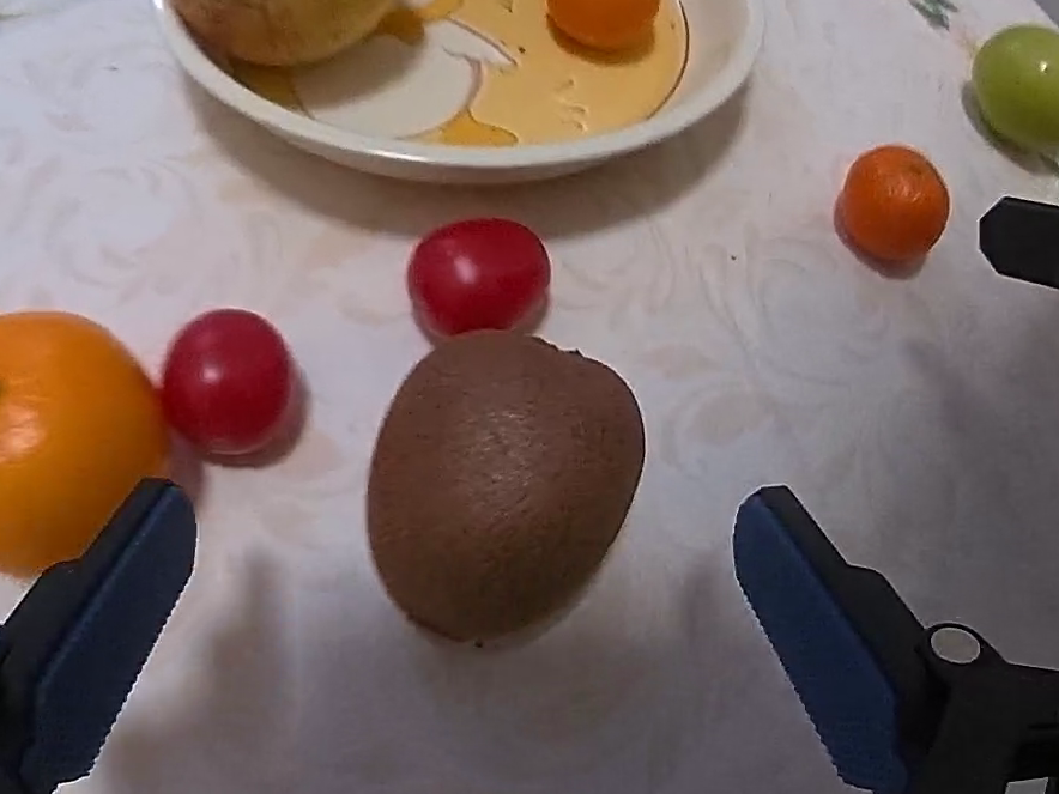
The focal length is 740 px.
To place the brown kiwi at the large orange at (x=37, y=417), which direction across the image would it travel, left or right?
=> left
The large orange at (x=37, y=417) stays put; to reach it, must the cream plate at (x=436, y=98) move farther from the camera or closer to it?
=> closer
With the camera as the reference point, is the brown kiwi farther or closer than the cream plate at (x=436, y=98)?
=> closer
Based on the image, is the brown kiwi less than 38mm across? Reply YES or NO.
=> NO
If the robot picked up the cream plate at (x=436, y=98), which way would it have to carry it in the image to reach the large orange at (x=37, y=417), down or up?
=> down
Horizontally in the image, is the cream plate at (x=436, y=98) on the left or the right of the large orange at (x=37, y=417)?
=> right
To get the brown kiwi to the cream plate at (x=436, y=98), which way does it have to go in the frame: down or up?
=> up
